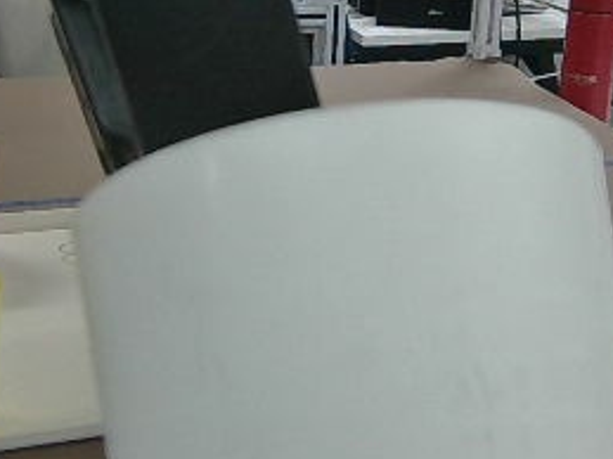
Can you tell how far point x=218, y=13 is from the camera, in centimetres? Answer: Approximately 15.2 centimetres.
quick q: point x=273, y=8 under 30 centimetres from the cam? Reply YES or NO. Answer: YES.
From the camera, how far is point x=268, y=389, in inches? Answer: Approximately 4.6 inches.
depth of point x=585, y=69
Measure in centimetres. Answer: Approximately 132.3 centimetres.
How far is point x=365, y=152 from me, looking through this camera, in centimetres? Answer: Approximately 11.6 centimetres.
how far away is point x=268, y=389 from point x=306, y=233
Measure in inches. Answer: Approximately 0.7 inches.
